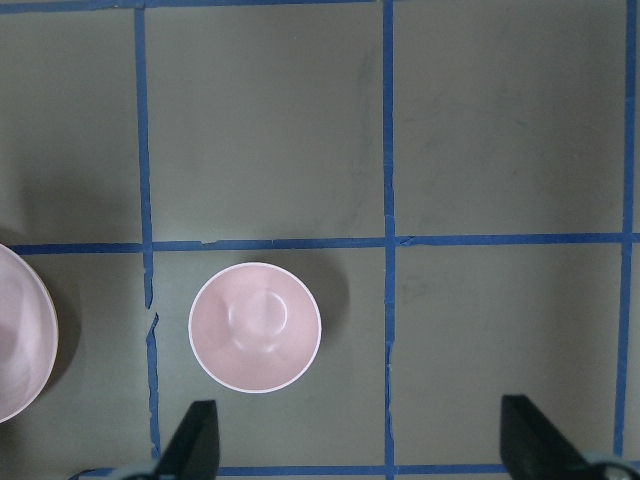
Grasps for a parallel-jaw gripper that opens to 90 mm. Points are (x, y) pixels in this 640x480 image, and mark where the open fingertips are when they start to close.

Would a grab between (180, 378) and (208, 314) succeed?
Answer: No

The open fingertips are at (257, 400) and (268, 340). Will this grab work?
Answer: Yes

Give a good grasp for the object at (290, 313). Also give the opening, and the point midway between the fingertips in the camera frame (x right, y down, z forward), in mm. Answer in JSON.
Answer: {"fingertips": [[278, 332], [322, 357]], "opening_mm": 49, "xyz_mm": [-20, 99, 447]}

